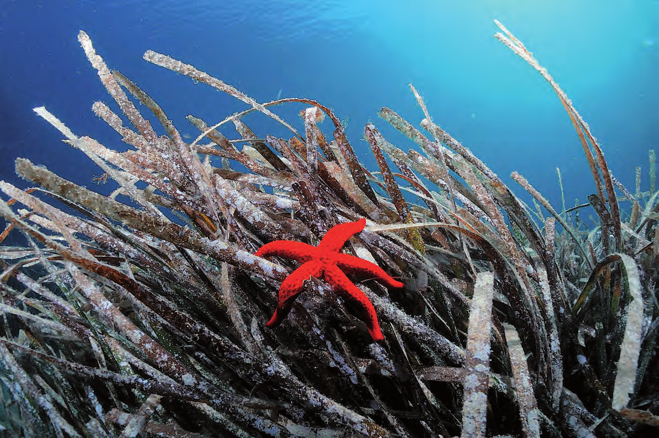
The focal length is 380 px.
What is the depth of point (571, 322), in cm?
34.8
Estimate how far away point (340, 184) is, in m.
0.395
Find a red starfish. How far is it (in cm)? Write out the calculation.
Location: (329, 271)
Opposite edges: (255, 254), (401, 287)
Size in pixels = √((401 − 255)² + (287 − 254)²) = 150 px
Physical size ≈ 12.0 cm
Depth = focal length × physical size / size in pixels = 380 × 12.0 / 150 = 30.4 cm
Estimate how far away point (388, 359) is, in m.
0.306
